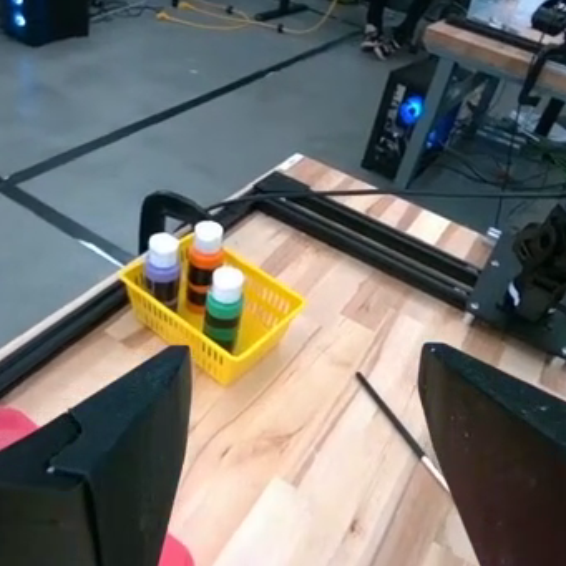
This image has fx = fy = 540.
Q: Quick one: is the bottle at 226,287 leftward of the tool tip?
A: Yep.
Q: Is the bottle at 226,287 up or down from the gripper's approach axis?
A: Down.
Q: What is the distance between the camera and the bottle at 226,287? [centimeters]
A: Approx. 47.2cm.
